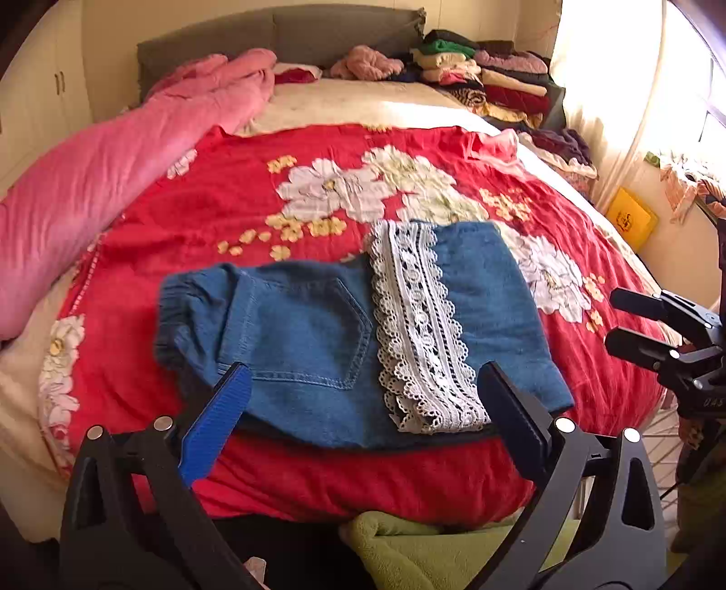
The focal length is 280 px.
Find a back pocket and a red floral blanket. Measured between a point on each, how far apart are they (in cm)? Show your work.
Back pocket: pixel (303, 332), depth: about 21.7 cm
Red floral blanket: pixel (301, 193), depth: about 36.8 cm
Offset across the image: about 17.3 cm
Depth offset = 36.8 - 21.7 = 15.1 cm
Total distance = sqrt(offset across the image^2 + depth offset^2) = sqrt(17.3^2 + 15.1^2) = 23.0 cm
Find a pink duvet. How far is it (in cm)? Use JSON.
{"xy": [149, 138], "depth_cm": 37.8}
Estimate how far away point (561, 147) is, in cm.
116.6
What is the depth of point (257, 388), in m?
0.171
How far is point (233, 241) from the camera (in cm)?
31.0
